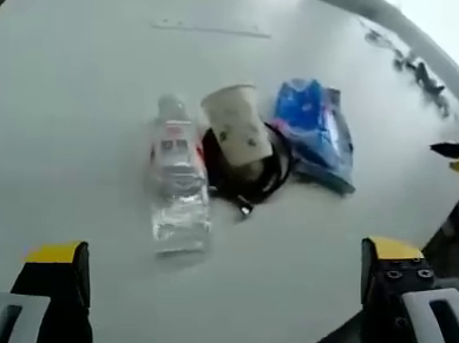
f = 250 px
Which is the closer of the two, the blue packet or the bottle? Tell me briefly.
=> For the blue packet versus the bottle, closer to the camera is the bottle.
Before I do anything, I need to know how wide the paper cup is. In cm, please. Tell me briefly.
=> In reality, the paper cup is 5.2 cm wide.
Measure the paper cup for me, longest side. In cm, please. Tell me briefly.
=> The actual length of the paper cup is close to 8.2 cm.
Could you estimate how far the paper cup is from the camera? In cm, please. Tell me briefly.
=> The camera sees the paper cup at a depth of 26.0 cm.
